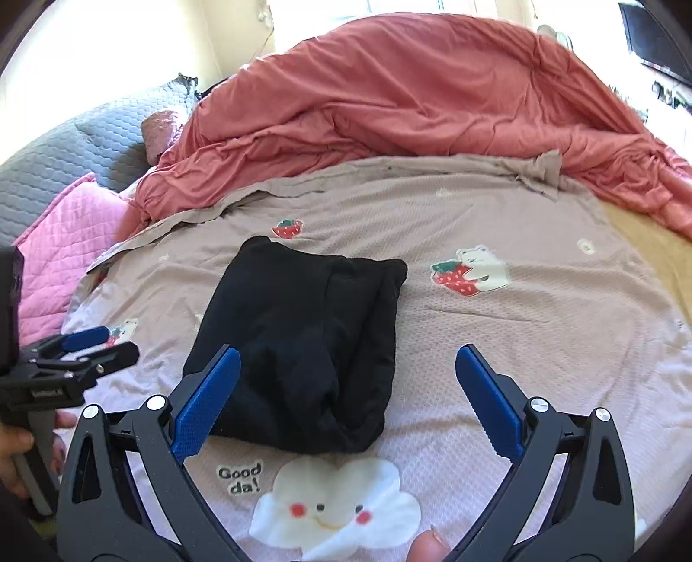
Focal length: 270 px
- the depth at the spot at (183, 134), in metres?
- I'd estimate 0.639 metres.
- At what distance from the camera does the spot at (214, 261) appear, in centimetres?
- The camera is 43.0 centimetres from the spot at (214, 261).
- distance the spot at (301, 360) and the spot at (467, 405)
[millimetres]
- Looks like 146 millimetres.
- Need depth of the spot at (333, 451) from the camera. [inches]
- It's roughly 6.5 inches from the lens.
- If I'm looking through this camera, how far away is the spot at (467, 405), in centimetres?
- Looks like 19.2 centimetres.
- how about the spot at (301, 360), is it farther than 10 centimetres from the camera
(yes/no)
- Yes.
